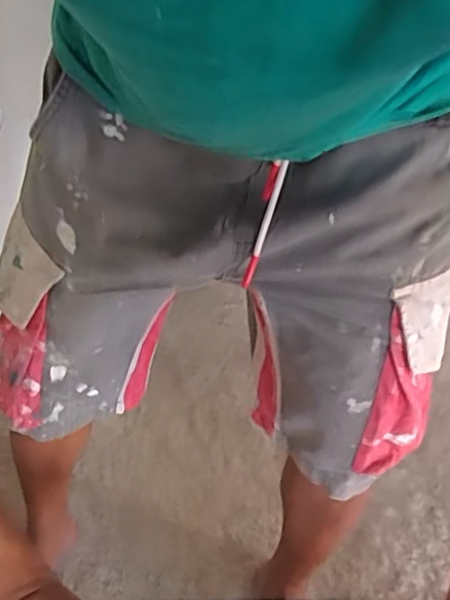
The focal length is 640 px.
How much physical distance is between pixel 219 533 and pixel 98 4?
97.4cm

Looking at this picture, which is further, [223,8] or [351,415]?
[351,415]

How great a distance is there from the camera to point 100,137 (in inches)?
22.02

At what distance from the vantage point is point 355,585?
103.9cm

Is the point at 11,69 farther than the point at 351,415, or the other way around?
the point at 11,69

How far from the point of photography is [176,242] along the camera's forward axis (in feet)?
1.891

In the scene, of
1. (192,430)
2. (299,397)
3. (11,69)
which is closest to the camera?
(299,397)

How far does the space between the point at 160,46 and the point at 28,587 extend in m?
0.264

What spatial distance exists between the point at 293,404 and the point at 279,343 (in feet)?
0.254

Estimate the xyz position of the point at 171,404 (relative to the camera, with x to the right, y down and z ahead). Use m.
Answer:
(-0.109, 0.214, 1.281)

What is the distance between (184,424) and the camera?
1.254m

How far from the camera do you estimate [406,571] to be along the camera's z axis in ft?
3.583

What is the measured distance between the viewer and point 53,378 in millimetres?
646

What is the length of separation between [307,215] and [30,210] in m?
0.244

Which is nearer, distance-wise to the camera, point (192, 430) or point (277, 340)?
point (277, 340)

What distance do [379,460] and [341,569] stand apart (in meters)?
0.482

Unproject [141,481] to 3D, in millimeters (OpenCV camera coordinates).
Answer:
(-152, 336, 1138)

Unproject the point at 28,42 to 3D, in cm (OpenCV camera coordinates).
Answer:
(-32.9, -41.8, 109.1)

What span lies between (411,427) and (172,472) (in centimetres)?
62.3

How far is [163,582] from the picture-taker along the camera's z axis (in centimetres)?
98.9

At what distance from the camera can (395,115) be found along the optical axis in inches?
21.06

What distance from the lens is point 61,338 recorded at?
0.616 metres

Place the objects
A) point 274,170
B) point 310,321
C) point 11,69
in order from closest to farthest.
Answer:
point 274,170
point 310,321
point 11,69
